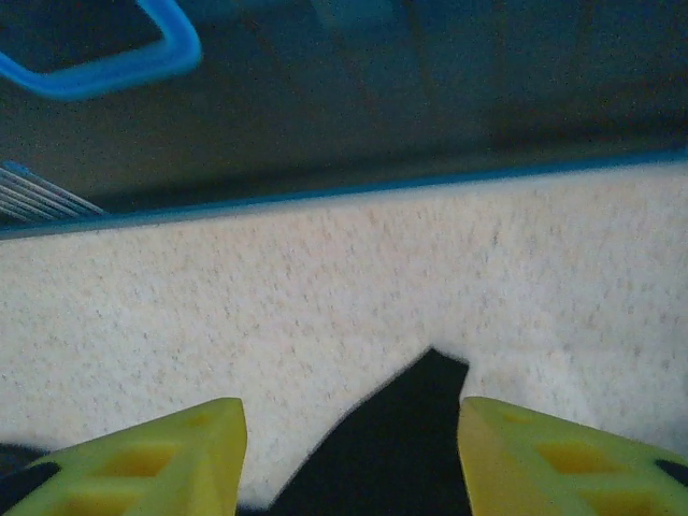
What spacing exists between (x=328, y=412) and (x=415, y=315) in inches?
3.56

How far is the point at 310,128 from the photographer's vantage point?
0.280 meters

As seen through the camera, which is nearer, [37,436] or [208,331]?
[208,331]

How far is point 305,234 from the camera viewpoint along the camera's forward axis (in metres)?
0.339

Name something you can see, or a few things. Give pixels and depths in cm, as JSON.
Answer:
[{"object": "shirt", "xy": [402, 441], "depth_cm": 25.5}, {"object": "blue-edged back wall", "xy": [323, 189], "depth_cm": 34.9}]

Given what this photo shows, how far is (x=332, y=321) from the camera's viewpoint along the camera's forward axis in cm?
31.0

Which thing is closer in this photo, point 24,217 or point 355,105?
point 355,105

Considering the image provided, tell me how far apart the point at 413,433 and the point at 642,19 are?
0.242 m

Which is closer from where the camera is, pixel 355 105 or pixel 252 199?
pixel 355 105

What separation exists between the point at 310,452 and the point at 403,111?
233mm

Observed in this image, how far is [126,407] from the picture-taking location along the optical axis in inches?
13.75

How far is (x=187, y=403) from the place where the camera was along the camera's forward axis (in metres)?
0.331

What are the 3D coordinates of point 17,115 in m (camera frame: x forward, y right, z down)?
(0.281, -0.221, -0.099)

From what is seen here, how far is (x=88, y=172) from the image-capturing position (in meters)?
0.355

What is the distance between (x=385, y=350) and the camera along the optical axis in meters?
0.291

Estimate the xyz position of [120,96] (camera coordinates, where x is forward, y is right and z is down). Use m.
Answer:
(0.257, -0.139, -0.103)

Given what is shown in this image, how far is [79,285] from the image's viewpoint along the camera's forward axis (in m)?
0.408

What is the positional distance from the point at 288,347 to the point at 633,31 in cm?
27.4
